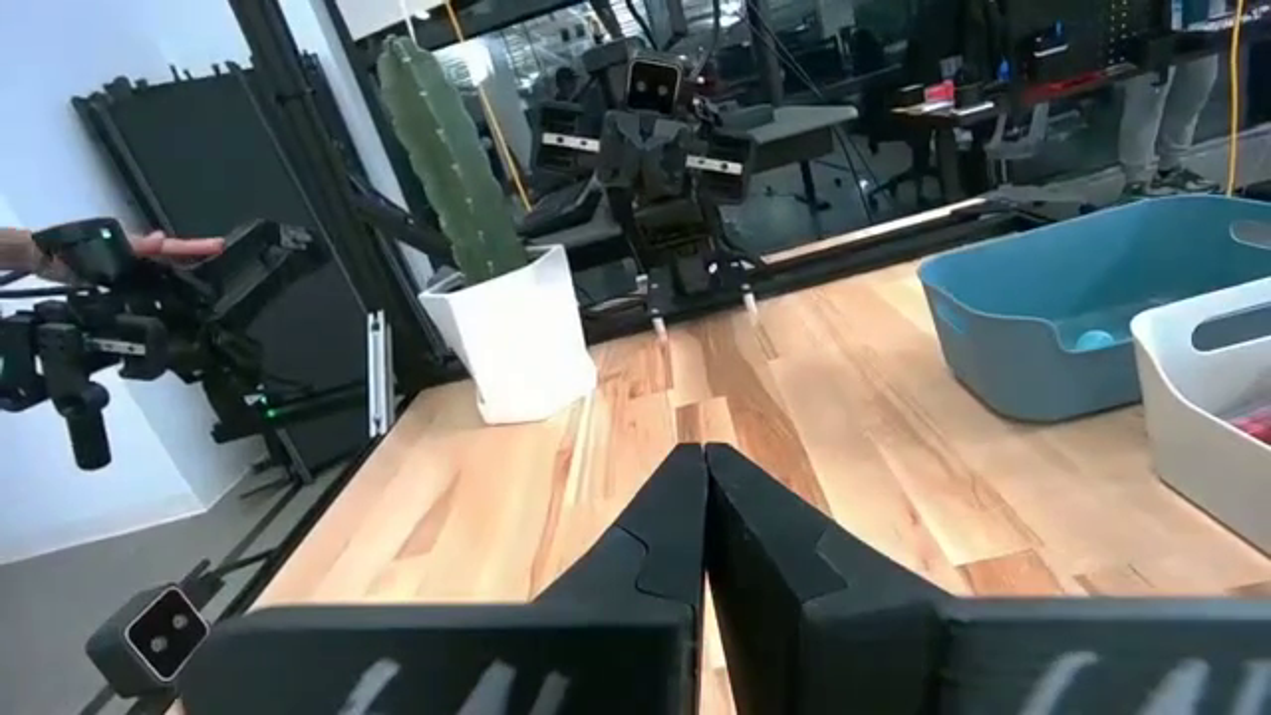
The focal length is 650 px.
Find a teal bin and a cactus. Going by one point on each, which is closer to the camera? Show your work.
Teal bin: at (1039, 294), depth ≈ 48.0 cm
Cactus: at (433, 128), depth ≈ 56.0 cm
Comparison: 48.0 < 56.0
Closer to the camera: teal bin
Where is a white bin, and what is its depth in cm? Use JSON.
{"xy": [1212, 459], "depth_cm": 27.9}
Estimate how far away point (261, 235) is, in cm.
82.1
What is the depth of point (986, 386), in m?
0.406
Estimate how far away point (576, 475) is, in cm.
49.4
